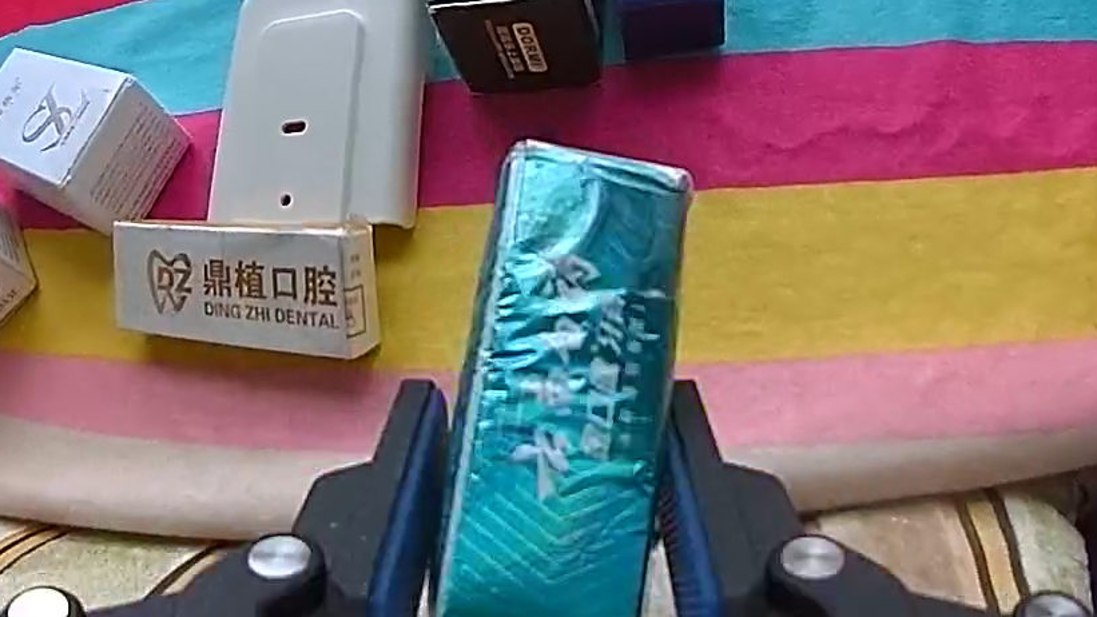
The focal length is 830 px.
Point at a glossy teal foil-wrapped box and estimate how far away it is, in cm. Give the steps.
Location: (564, 399)
Edge pixels: (461, 390), (667, 415)
Apparent span = √((667 - 461)² + (415 - 390)²) = 208 px
True span ≈ 2.6 cm
Distance from the camera = focal length × true span / apparent span = 830 × 2.6 / 208 = 10.4 cm
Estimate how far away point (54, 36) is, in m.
0.309
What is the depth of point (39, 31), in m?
0.316
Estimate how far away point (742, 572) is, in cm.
7.7
